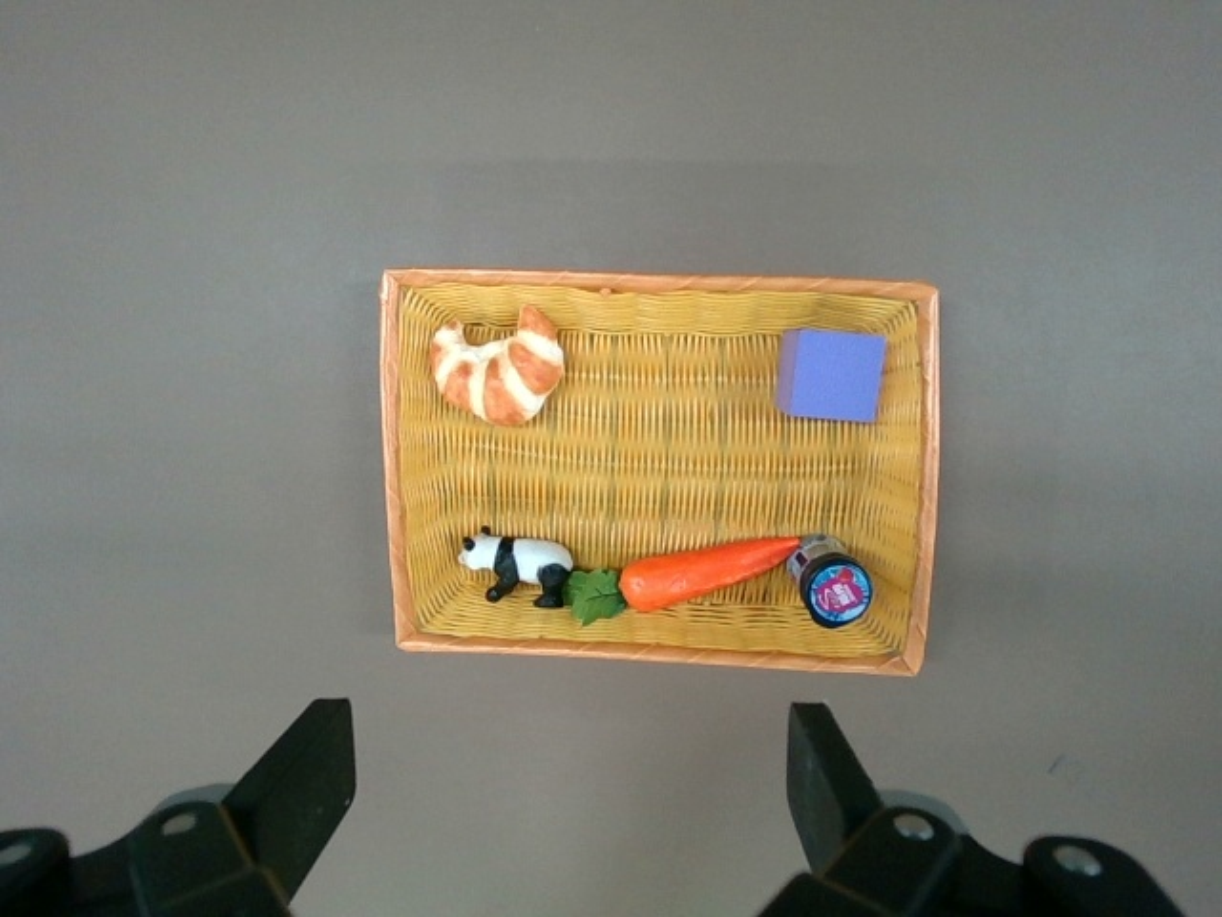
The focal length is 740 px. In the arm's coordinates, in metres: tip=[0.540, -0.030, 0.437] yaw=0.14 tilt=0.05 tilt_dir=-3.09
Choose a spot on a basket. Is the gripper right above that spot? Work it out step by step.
Basket: pixel (659, 449)
Spot straight below the gripper: (634, 498)
Error right in the image ≈ 0.021 m
Error up in the image ≈ 0.039 m
Image right, in the arm's axes = (cos(yaw), sin(yaw)) = (cos(0.14), sin(0.14)) = (0.990, 0.140)
Image up, in the arm's axes = (-sin(yaw), cos(yaw)) = (-0.140, 0.990)
Move = error right × image right + error up × image up = 0.021 × (0.990, 0.140) + 0.039 × (-0.140, 0.990) = (0.015, 0.042) m
New position = tip + move = (0.540, -0.030) + (0.015, 0.042) = (0.555, 0.012) m
Distance to move = √(0.015² + 0.042²) = 0.045 m
Lined up (within 0.02 m)? 0.045 ≥ 0.02, so no
